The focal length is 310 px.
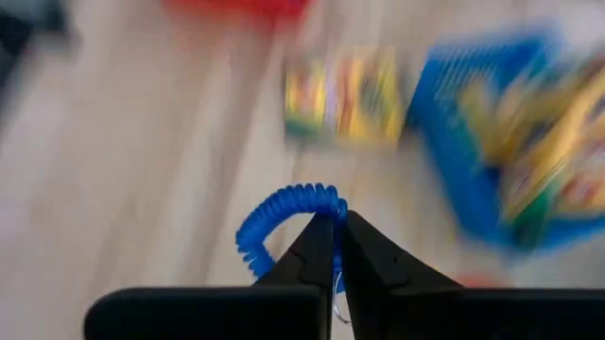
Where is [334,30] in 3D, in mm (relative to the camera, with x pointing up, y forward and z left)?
(127, 275, -27)

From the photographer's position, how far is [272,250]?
22.6 cm

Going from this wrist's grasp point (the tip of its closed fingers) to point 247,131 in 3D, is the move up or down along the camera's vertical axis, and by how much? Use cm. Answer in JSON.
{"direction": "up", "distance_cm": 5.0}

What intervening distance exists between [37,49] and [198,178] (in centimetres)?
16.5

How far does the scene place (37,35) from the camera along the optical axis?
241 millimetres

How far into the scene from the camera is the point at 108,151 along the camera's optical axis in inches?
9.02

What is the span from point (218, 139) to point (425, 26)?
219mm

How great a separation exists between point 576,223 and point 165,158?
0.285 meters

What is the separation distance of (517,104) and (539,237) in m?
0.099

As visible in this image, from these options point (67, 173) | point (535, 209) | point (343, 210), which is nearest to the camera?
point (343, 210)

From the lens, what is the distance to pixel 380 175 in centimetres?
25.1

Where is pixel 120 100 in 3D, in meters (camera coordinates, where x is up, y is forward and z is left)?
(0.055, 0.238, 0.144)

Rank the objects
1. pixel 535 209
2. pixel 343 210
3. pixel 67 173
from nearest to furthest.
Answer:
pixel 343 210, pixel 535 209, pixel 67 173

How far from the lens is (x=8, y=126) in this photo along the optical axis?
0.735 feet

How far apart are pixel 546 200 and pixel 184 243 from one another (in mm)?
243

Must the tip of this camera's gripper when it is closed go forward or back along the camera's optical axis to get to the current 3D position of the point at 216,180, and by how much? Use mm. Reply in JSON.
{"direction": "forward", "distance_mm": 125}

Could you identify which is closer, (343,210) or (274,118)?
(343,210)

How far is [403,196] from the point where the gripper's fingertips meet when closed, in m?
0.156

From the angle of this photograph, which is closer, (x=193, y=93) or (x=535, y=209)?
(x=535, y=209)

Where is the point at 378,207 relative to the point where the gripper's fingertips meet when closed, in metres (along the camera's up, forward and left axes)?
(-0.011, 0.135, -0.049)

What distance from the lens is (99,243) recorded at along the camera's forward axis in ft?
0.705

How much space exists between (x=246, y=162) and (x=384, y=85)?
0.431 ft

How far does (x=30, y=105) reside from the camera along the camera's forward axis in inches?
9.02

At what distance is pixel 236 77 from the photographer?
10.00 inches

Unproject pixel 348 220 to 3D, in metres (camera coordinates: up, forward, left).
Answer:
(-0.015, 0.095, -0.014)

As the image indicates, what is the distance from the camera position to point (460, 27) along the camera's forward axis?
292mm

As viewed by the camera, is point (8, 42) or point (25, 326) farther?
point (8, 42)
